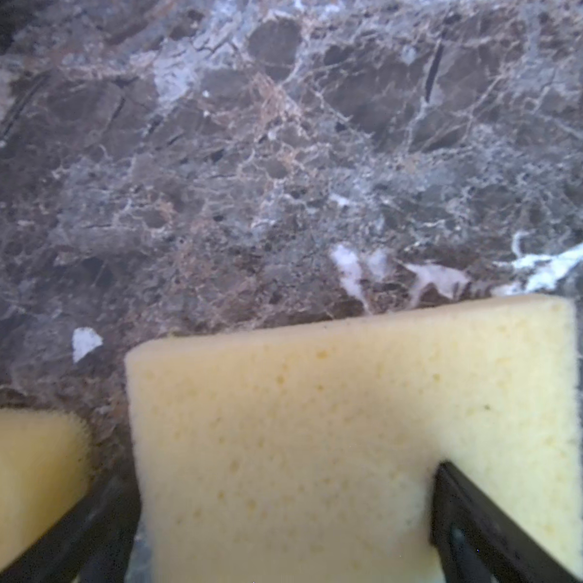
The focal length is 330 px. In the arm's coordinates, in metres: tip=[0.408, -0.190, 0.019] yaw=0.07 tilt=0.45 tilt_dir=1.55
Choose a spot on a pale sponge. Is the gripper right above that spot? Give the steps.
Pale sponge: at (352, 414)
Where the gripper would land: (284, 475)
Gap right in the picture ≈ 0.016 m
Gap up in the picture ≈ 0.022 m
Picture right, in the arm's axes = (cos(yaw), sin(yaw)) = (cos(0.07), sin(0.07)) = (0.998, 0.070)
Picture up, in the arm's axes = (-sin(yaw), cos(yaw)) = (-0.070, 0.998)
Move = gap right × picture right + gap up × picture up = 0.016 × (0.998, 0.070) + 0.022 × (-0.070, 0.998) = (0.014, 0.023) m
Target = tip + move = (0.408, -0.190) + (0.014, 0.023) = (0.422, -0.167) m
Length of the move = √(0.014² + 0.023²) = 0.027 m
Lined up (within 0.02 m)? 0.027 ≥ 0.02, so no
